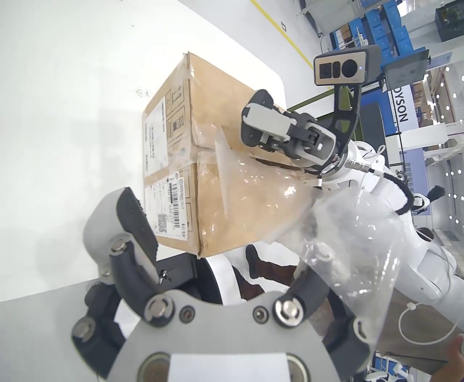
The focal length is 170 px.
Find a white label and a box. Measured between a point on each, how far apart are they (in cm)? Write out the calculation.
White label: pixel (165, 198), depth ≈ 24.1 cm
Box: pixel (198, 100), depth ≈ 20.7 cm
Gap in the image plane ≈ 13.1 cm
Depth gap = 24.1 - 20.7 = 3.4 cm
Total distance = √(gap in the image plane² + depth gap²) = √(13.1² + 3.4²) = 13.5 cm
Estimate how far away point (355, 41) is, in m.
3.743
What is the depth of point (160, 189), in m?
0.252
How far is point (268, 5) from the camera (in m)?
2.186
